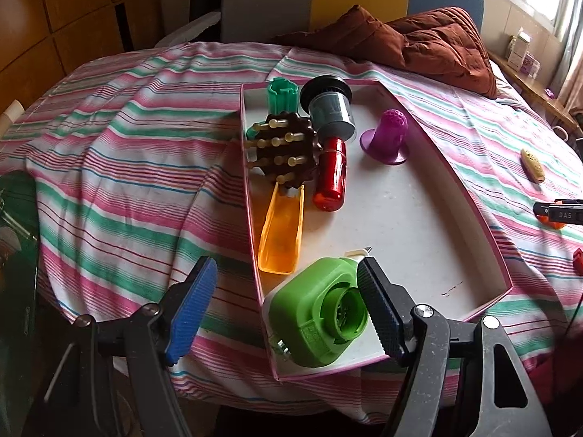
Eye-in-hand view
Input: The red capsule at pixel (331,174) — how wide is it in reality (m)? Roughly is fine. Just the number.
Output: 0.02
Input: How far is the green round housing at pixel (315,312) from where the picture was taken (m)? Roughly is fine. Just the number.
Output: 0.10
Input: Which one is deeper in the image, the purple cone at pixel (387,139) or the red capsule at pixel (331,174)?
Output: purple cone
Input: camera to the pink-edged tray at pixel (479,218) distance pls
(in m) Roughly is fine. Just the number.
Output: 0.17
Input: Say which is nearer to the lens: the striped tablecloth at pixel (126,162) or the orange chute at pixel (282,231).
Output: orange chute
